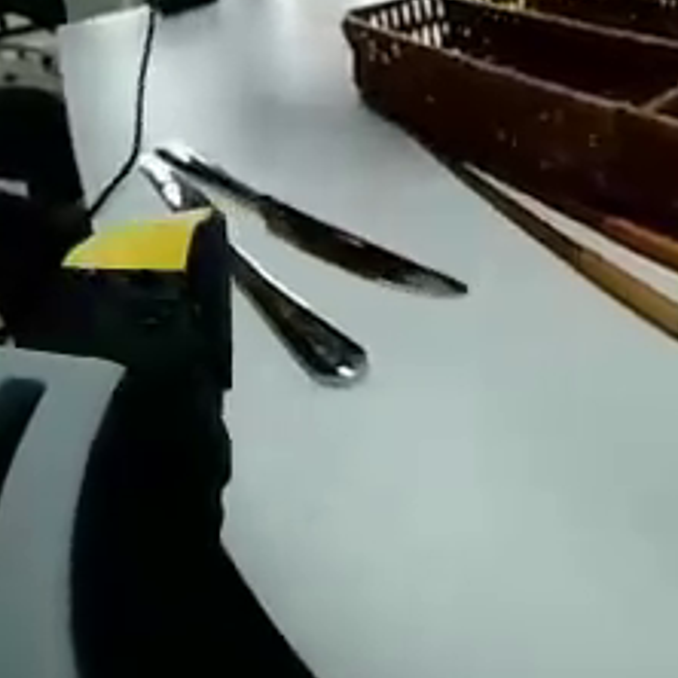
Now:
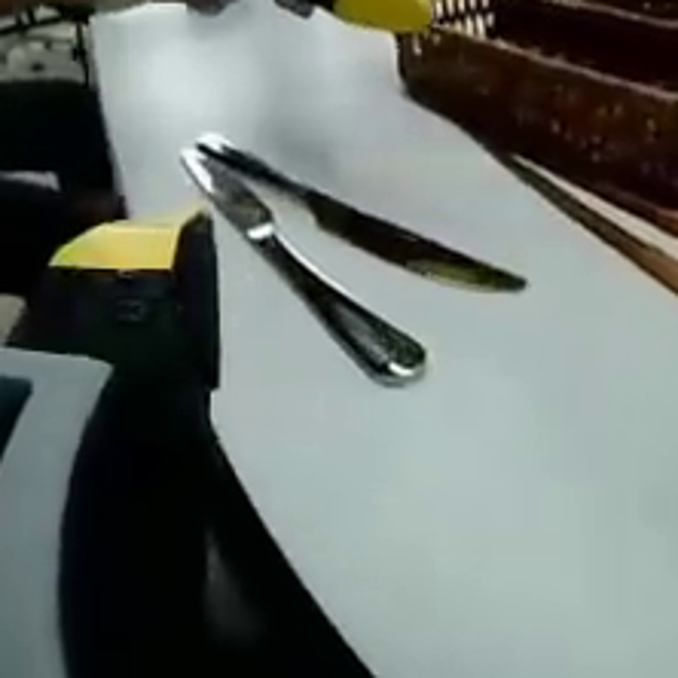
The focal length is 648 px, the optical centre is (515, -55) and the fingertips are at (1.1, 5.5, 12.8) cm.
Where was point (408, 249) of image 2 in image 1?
[356, 254]
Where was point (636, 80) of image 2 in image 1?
[580, 89]
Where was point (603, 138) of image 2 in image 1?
[547, 146]
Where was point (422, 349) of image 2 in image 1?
[363, 352]
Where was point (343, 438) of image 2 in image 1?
[290, 438]
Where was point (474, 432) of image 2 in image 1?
[421, 433]
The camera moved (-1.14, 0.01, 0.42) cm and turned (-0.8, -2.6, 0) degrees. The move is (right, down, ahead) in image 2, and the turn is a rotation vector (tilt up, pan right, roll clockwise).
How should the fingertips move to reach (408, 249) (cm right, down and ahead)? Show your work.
Match in image 1: (356, 254)
Lens distortion: too large to triangulate
Estimated depth: about 23.5 cm
Right of the camera: about -4.2 cm
Down from the camera: about 12.1 cm
From the fingertips = (right, down, depth) - fingertips = (-4.2, 12.1, 23.5) - (1.1, 5.5, 12.8) = (-5.3, 6.6, 10.7) cm
Would closing now pinch that exact spot? no
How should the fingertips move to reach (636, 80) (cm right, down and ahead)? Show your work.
Match in image 1: (580, 89)
Lens distortion: too large to triangulate
Estimated depth: about 36.1 cm
Right of the camera: about 7.0 cm
Down from the camera: about 7.8 cm
From the fingertips = (right, down, depth) - fingertips = (7.0, 7.8, 36.1) - (1.1, 5.5, 12.8) = (5.9, 2.3, 23.3) cm
Would closing now pinch that exact spot? no
